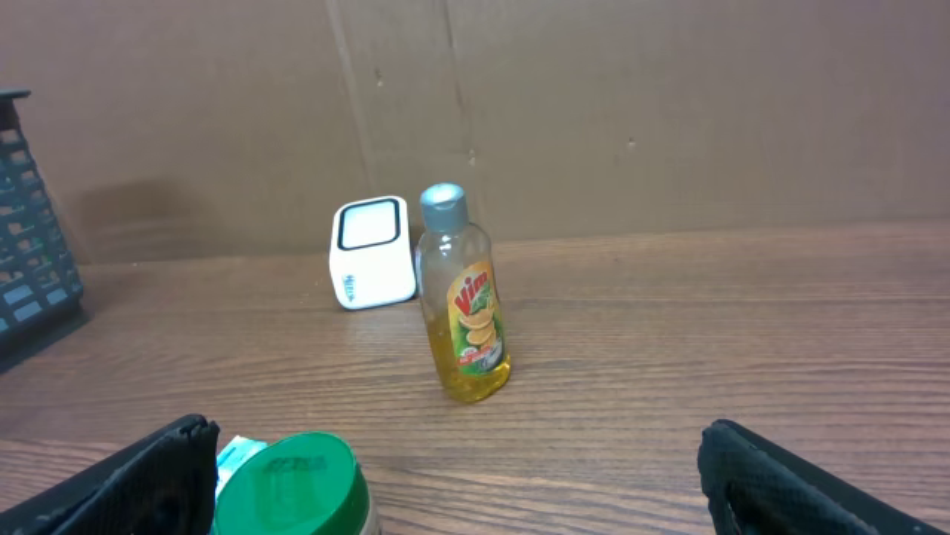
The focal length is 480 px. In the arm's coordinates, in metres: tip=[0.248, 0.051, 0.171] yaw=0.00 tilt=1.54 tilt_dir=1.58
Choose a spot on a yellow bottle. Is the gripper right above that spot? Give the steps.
Yellow bottle: at (453, 251)
Spot straight below the gripper: below the image
Offset right in the image ≈ -0.024 m
Offset up in the image ≈ 0.230 m
Image right, in the arm's axes = (cos(yaw), sin(yaw)) = (cos(0.00), sin(0.00)) = (1.000, 0.000)
Image up, in the arm's axes = (-sin(yaw), cos(yaw)) = (0.000, 1.000)
Move = offset right · image right + offset up · image up = -0.024 · (1.000, 0.000) + 0.230 · (0.000, 1.000) = (-0.024, 0.230) m
New position = tip + move = (0.248, 0.051) + (-0.024, 0.230) = (0.224, 0.281) m
Length of the move = √((-0.024)² + 0.230²) = 0.231 m
Lined up (within 0.02 m)? 0.231 ≥ 0.02, so no
